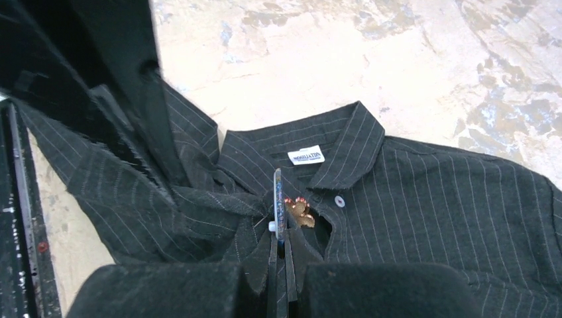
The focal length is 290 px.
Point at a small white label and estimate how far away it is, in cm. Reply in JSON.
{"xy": [309, 156], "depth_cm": 29.6}
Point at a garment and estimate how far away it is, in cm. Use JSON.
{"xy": [445, 205], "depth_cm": 26.3}
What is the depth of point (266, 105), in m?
0.323
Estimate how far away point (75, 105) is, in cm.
9.8
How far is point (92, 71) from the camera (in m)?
0.095
